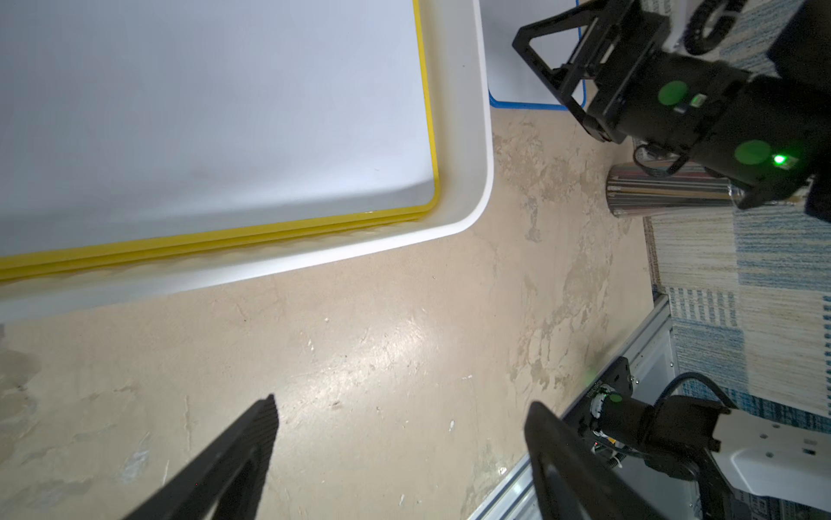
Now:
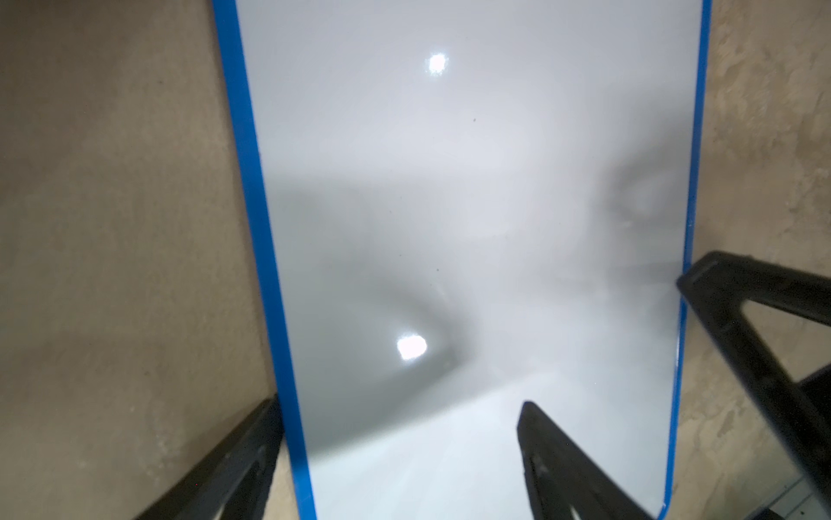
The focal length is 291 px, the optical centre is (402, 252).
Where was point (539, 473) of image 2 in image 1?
on the gripper
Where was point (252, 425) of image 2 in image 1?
on the gripper
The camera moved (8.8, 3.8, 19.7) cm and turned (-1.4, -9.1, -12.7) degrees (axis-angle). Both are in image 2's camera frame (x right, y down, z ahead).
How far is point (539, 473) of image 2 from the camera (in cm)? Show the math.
Same point in image 1: it moves with the camera, so can't triangulate
Depth ≈ 8.3 cm
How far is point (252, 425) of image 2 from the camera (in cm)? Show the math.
Same point in image 1: it moves with the camera, so can't triangulate
Depth ≈ 8.0 cm
